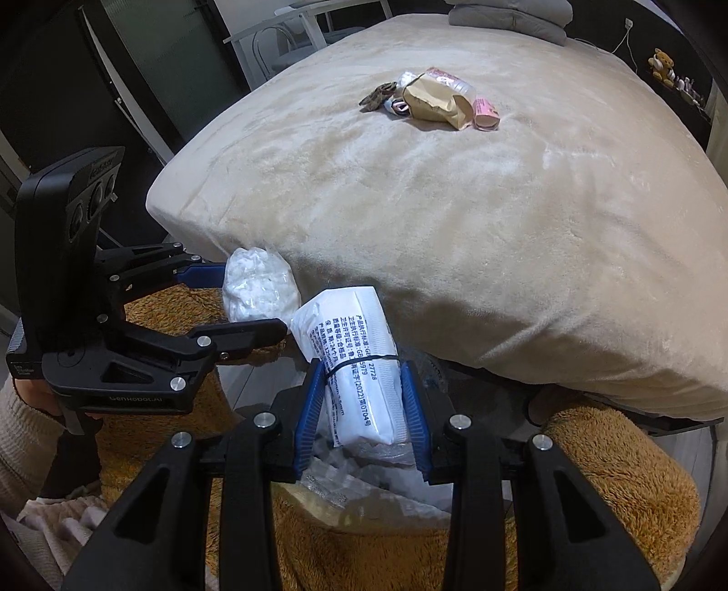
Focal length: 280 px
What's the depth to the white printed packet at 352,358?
The depth is 0.113 metres.
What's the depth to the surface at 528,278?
The depth is 0.224 metres.
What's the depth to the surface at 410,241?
The depth is 0.272 metres.
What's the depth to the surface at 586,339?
The depth is 0.203 metres.
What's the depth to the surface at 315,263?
The depth is 0.315 metres.
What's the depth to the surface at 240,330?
The depth is 0.136 metres.
